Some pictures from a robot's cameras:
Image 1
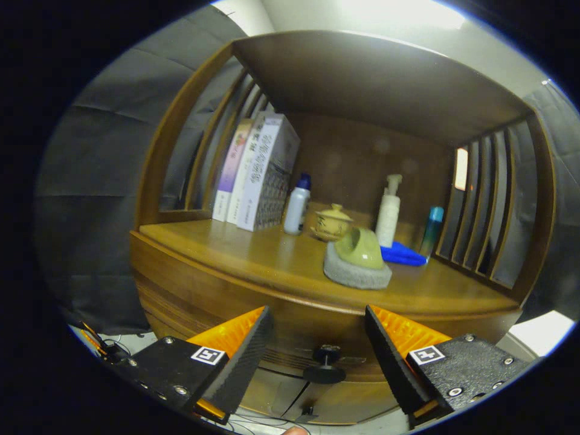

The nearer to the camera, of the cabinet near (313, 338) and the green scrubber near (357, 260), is the cabinet.
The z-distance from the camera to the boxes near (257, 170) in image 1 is 0.333m.
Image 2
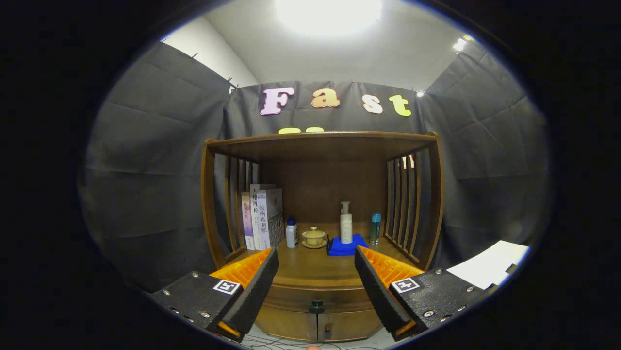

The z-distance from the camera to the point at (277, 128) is 1.204m.
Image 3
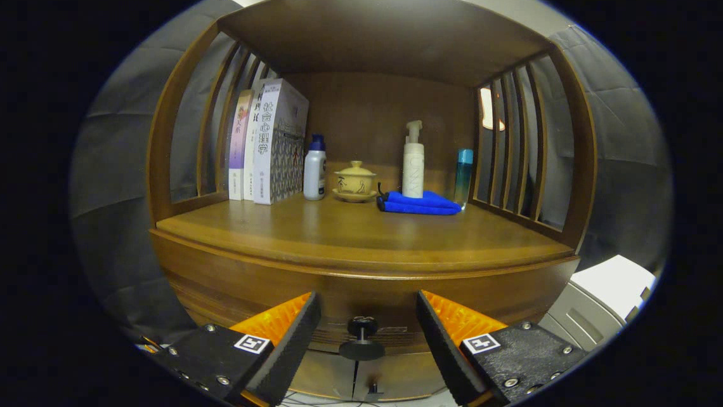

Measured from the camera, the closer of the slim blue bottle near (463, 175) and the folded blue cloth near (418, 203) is the folded blue cloth.
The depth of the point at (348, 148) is 0.473m.
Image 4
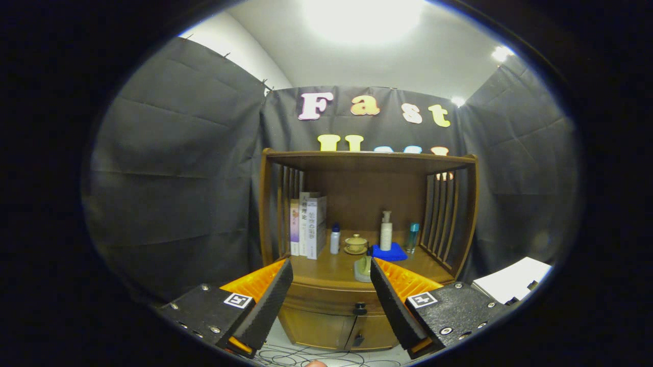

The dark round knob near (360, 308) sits 0.338m from the camera.
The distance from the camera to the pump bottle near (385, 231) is 0.592m.
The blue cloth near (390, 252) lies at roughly 0.554m from the camera.
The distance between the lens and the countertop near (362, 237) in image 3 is 0.208m.
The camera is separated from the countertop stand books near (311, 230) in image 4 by 0.532m.
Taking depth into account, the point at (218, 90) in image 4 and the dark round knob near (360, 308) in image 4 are 1.486m apart.
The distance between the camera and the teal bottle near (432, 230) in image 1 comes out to 0.350m.
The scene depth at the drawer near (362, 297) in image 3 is 0.146m.
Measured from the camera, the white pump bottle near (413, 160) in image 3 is 0.396m away.
